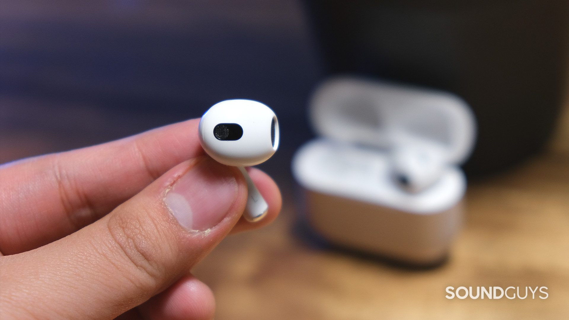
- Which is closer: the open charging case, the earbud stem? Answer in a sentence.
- Out of the open charging case and the earbud stem, closest to the camera is the earbud stem.
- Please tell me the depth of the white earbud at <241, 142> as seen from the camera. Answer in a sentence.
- Seen from the camera, the white earbud at <241, 142> lies at a depth of 13.9 centimetres.
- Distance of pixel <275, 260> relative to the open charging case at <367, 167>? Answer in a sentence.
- The actual distance between the open charging case at <367, 167> and pixel <275, 260> is close to 4.5 centimetres.
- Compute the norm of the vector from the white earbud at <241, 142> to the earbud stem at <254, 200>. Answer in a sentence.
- A string stretched from the white earbud at <241, 142> to the earbud stem at <254, 200> would measure 2.3 centimetres.
